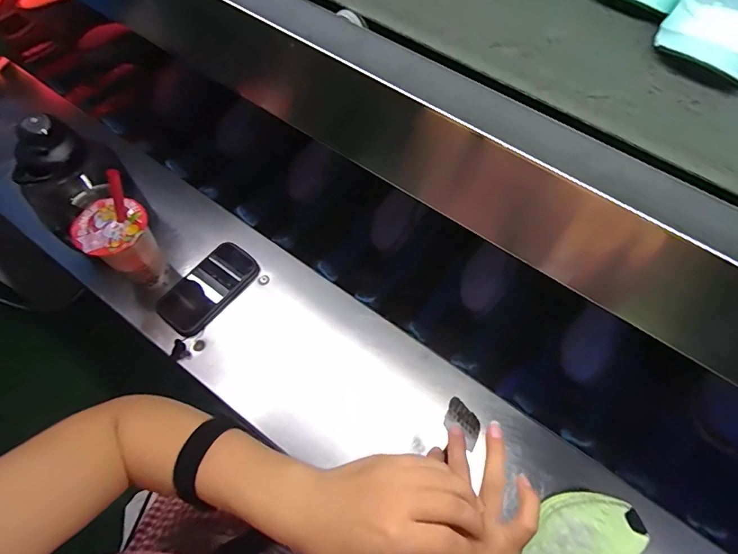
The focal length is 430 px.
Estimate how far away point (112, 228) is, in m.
0.56
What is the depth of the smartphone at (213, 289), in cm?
67.8
